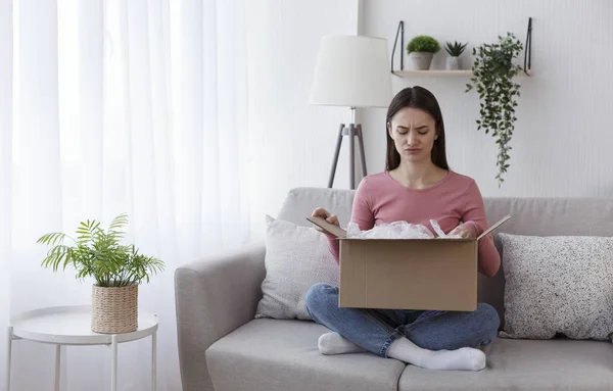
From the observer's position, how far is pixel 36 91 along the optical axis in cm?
231

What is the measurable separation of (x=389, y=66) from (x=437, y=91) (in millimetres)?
417

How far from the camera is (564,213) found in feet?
8.33

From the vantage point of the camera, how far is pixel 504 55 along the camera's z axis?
3369 millimetres

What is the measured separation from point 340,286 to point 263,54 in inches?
78.7

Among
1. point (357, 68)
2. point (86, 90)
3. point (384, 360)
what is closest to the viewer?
point (384, 360)

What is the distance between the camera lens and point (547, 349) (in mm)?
2189

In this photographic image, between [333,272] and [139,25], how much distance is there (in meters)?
1.11

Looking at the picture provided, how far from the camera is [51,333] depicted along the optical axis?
204 centimetres

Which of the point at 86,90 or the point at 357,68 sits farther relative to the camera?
the point at 357,68

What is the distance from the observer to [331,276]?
249 cm

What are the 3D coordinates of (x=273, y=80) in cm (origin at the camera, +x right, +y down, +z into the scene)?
(-16, -55, 376)

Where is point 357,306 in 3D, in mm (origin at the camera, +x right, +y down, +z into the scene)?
(128, 281, 2010)

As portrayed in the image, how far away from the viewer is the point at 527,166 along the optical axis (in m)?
3.52

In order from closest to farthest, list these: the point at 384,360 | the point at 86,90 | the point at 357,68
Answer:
the point at 384,360 → the point at 86,90 → the point at 357,68

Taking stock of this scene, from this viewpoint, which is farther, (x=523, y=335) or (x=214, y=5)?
(x=214, y=5)

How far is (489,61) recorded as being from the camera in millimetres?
3381

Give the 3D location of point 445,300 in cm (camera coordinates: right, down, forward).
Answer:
(34, 26, 197)

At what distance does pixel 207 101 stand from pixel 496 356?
1742 millimetres

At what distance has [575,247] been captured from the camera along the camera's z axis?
234cm

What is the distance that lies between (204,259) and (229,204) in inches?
45.9

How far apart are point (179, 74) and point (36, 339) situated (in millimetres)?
1391

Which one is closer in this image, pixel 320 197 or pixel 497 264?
pixel 497 264
